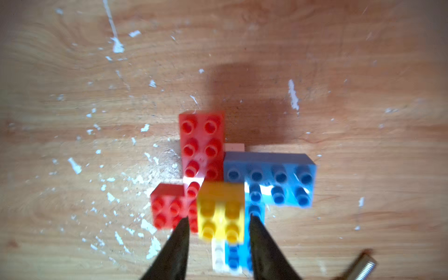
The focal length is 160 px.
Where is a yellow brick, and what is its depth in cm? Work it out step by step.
Pixel: (220, 199)
Opposite edges: (197, 212), (244, 213)
Span in pixels = √((244 − 197)² + (213 − 212)²) = 47 px
Actual span ≈ 2.9 cm
Depth = focal length × actual span / span in pixels = 160 × 2.9 / 47 = 9.9 cm
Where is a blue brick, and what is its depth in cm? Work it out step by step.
Pixel: (277, 177)
Opposite edges: (224, 178), (314, 181)
Span in pixels = √((314 − 224)² + (181 − 178)²) = 90 px
Actual span ≈ 6.2 cm
Depth = focal length × actual span / span in pixels = 160 × 6.2 / 90 = 11.0 cm
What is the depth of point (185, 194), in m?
0.13
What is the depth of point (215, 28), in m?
0.15
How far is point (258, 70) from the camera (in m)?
0.16
